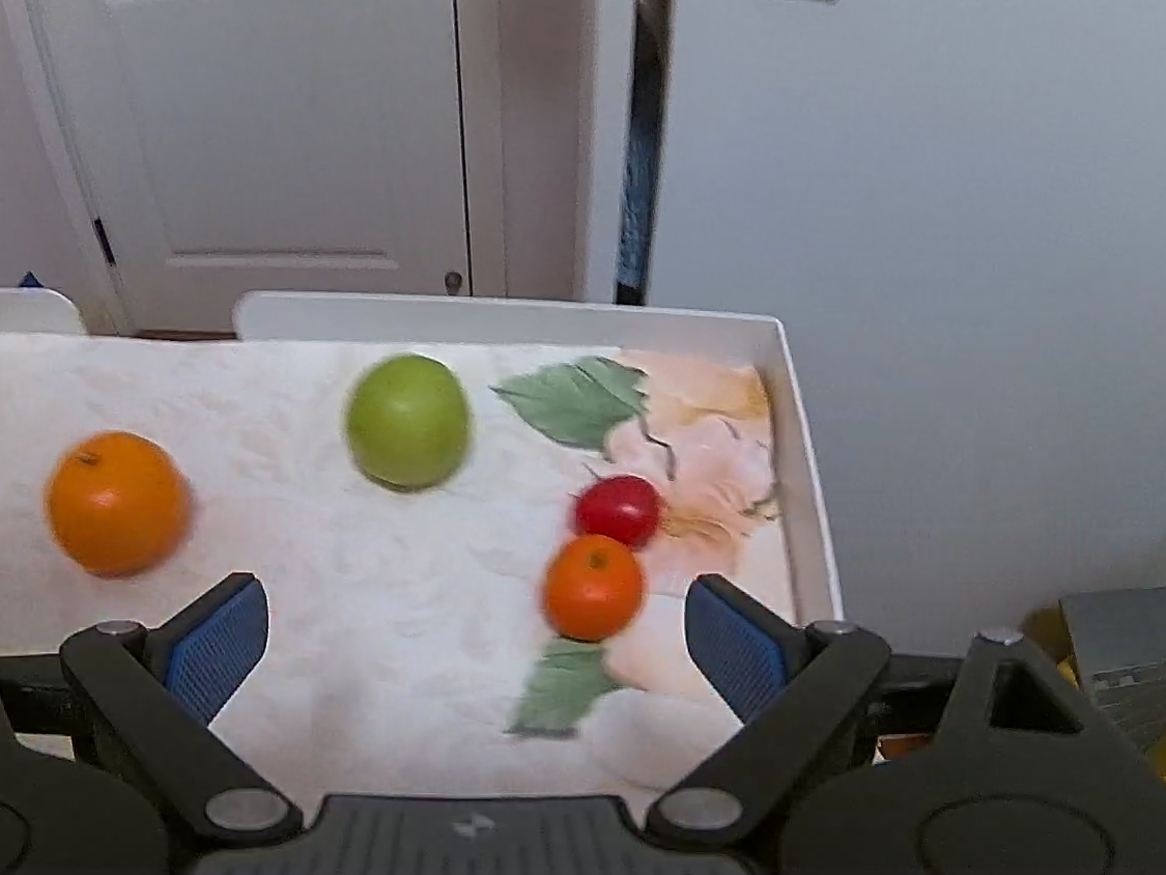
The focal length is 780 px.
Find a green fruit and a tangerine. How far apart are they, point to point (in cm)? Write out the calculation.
Green fruit: at (405, 417), depth ≈ 30.6 cm
Tangerine: at (117, 501), depth ≈ 28.1 cm
Offset across the image ≈ 11.8 cm
Depth offset = 30.6 - 28.1 = 2.5 cm
Straight-line distance = √(offset across the image² + depth offset²) = √(11.8² + 2.5²) = 12.1 cm
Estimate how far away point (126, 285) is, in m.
1.529
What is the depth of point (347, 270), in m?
1.441
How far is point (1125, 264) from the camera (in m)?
0.358
